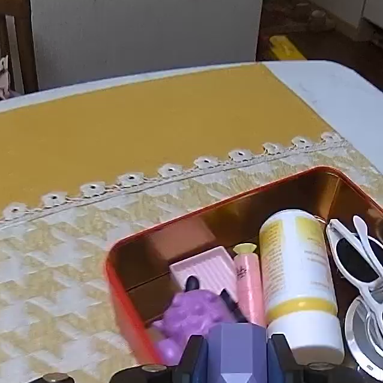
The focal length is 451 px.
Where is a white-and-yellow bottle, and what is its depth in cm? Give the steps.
Position in the image: (298, 284)
Opposite edges: (262, 294), (333, 283)
Size in pixels = √((333 - 262)² + (294 - 283)²) = 72 px
Physical size ≈ 4.4 cm
Depth = focal length × physical size / size in pixels = 451 × 4.4 / 72 = 27.6 cm
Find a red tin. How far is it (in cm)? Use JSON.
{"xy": [121, 302], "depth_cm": 23.5}
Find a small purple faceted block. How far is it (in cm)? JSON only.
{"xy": [236, 377], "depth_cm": 13.5}
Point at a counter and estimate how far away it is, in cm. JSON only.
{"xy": [360, 98], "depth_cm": 53.4}
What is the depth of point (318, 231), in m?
0.300
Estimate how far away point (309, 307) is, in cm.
25.4
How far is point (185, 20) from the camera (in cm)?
116.4
